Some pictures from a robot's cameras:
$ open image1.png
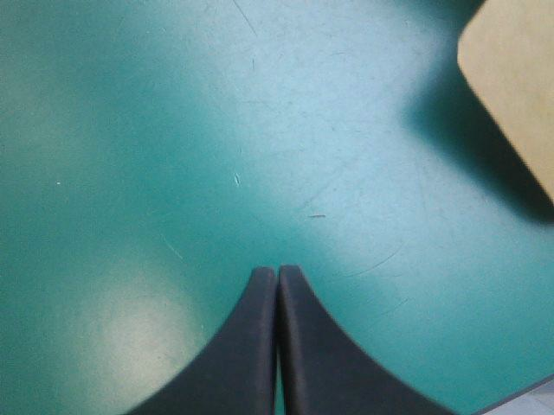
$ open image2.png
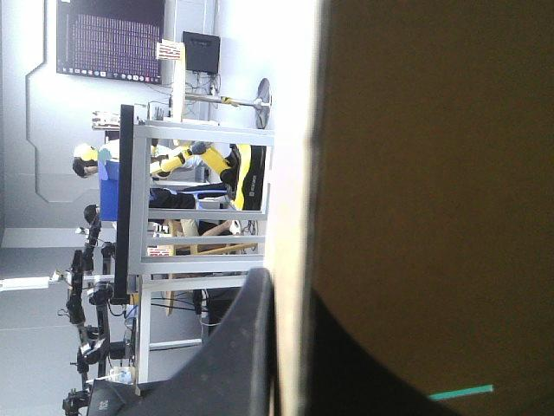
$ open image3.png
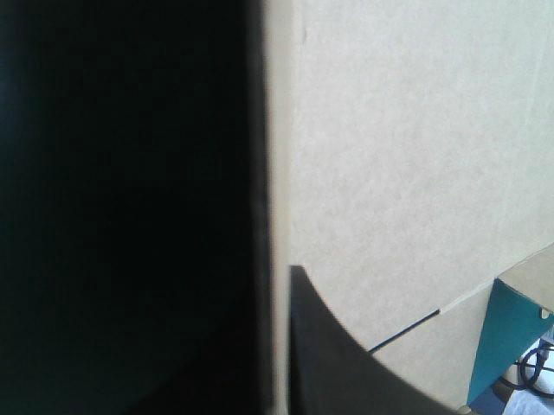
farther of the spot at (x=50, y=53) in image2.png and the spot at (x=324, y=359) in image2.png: spot at (x=50, y=53) in image2.png
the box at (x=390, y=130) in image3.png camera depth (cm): 18.1
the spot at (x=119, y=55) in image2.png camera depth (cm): 640.8
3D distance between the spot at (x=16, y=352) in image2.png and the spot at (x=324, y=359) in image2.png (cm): 414.9
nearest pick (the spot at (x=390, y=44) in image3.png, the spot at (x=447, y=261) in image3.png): spot at (x=390, y=44) in image3.png
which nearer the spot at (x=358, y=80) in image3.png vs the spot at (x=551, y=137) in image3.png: spot at (x=358, y=80) in image3.png
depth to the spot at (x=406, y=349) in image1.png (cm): 22.7
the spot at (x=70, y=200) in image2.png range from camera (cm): 628.3
